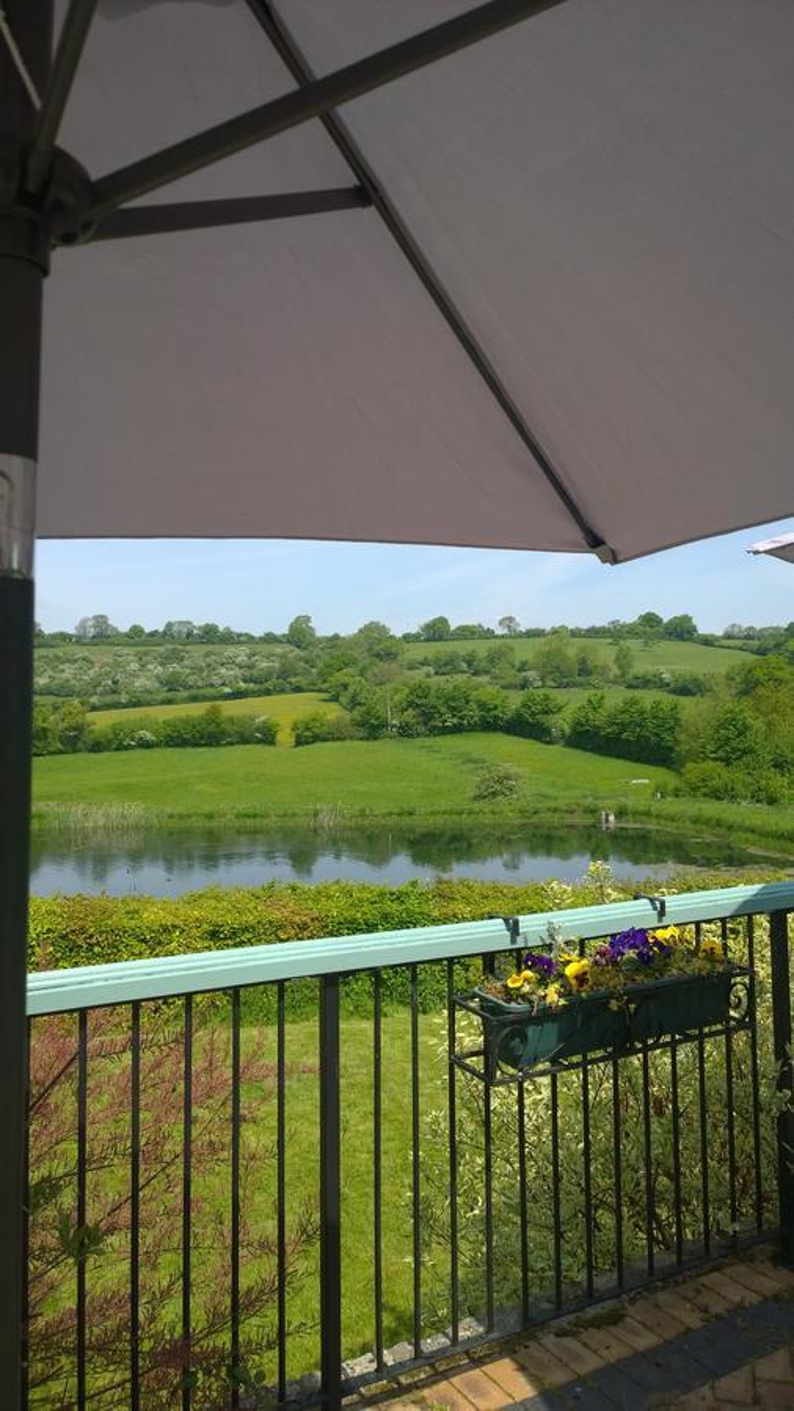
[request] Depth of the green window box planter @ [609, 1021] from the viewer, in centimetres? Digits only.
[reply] 319.5
